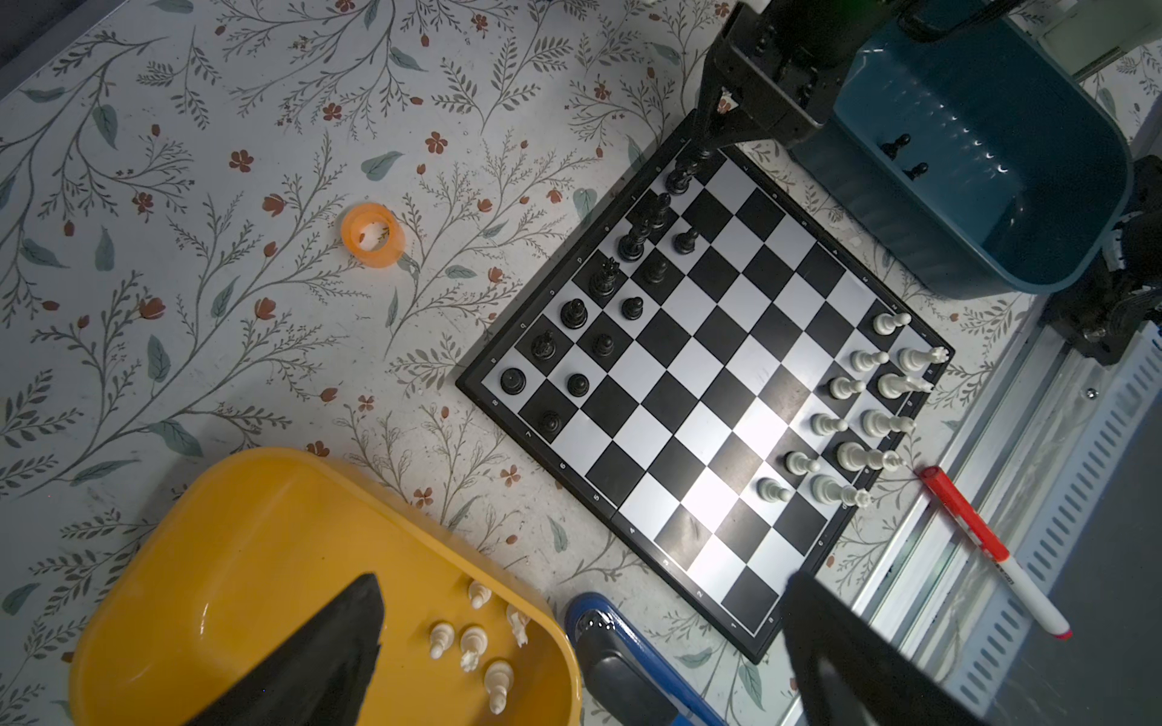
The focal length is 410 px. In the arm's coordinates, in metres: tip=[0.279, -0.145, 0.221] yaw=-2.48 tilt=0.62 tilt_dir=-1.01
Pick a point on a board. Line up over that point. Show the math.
Board: pixel (692, 414)
Where the gripper would land: (559, 485)
Error right in the picture ≈ 0.098 m
Error up in the picture ≈ 0.045 m
Picture right, in the arm's axes = (cos(yaw), sin(yaw)) = (cos(-2.48), sin(-2.48)) = (-0.789, -0.614)
Picture up, in the arm's axes = (-sin(yaw), cos(yaw)) = (0.614, -0.789)
Move = error right × picture right + error up × picture up = 0.098 × (-0.789, -0.614) + 0.045 × (0.614, -0.789) = (-0.050, -0.096) m
Target = tip + move = (0.279, -0.145) + (-0.050, -0.096) = (0.229, -0.241) m
Distance to move = √((-0.050)² + (-0.096)²) = 0.108 m
Lined up already (within 0.02 m)? 0.108 ≥ 0.02, so no
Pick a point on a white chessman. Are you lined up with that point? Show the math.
White chessman: pixel (885, 321)
Where the gripper would land: (559, 485)
Error right in the picture ≈ 0.256 m
Error up in the picture ≈ 0.112 m
Picture right, in the arm's axes = (cos(yaw), sin(yaw)) = (cos(-2.48), sin(-2.48)) = (-0.789, -0.614)
Picture up, in the arm's axes = (-sin(yaw), cos(yaw)) = (0.614, -0.789)
Move = error right × picture right + error up × picture up = 0.256 × (-0.789, -0.614) + 0.112 × (0.614, -0.789) = (-0.133, -0.246) m
Target = tip + move = (0.279, -0.145) + (-0.133, -0.246) = (0.146, -0.391) m
Distance to move = √((-0.133)² + (-0.246)²) = 0.280 m
Lined up (within 0.02 m)? 0.280 ≥ 0.02, so no
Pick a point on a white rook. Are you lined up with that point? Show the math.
White rook: pixel (914, 359)
Where the gripper would land: (559, 485)
Error right in the picture ≈ 0.276 m
Error up in the picture ≈ 0.084 m
Picture right, in the arm's axes = (cos(yaw), sin(yaw)) = (cos(-2.48), sin(-2.48)) = (-0.789, -0.614)
Picture up, in the arm's axes = (-sin(yaw), cos(yaw)) = (0.614, -0.789)
Move = error right × picture right + error up × picture up = 0.276 × (-0.789, -0.614) + 0.084 × (0.614, -0.789) = (-0.166, -0.236) m
Target = tip + move = (0.279, -0.145) + (-0.166, -0.236) = (0.113, -0.381) m
Distance to move = √((-0.166)² + (-0.236)²) = 0.289 m
Lined up (within 0.02 m)? 0.289 ≥ 0.02, so no
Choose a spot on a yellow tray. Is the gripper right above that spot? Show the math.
Yellow tray: pixel (280, 525)
Where the gripper would land: (559, 485)
Error right in the picture ≈ -0.188 m
Error up in the picture ≈ -0.022 m
Picture right, in the arm's axes = (cos(yaw), sin(yaw)) = (cos(-2.48), sin(-2.48)) = (-0.789, -0.614)
Picture up, in the arm's axes = (-sin(yaw), cos(yaw)) = (0.614, -0.789)
Move = error right × picture right + error up × picture up = -0.188 × (-0.789, -0.614) + (-0.022) × (0.614, -0.789) = (0.135, 0.133) m
Target = tip + move = (0.279, -0.145) + (0.135, 0.133) = (0.414, -0.012) m
Distance to move = √(0.135² + 0.133²) = 0.190 m
Lined up (within 0.02 m)? 0.190 ≥ 0.02, so no
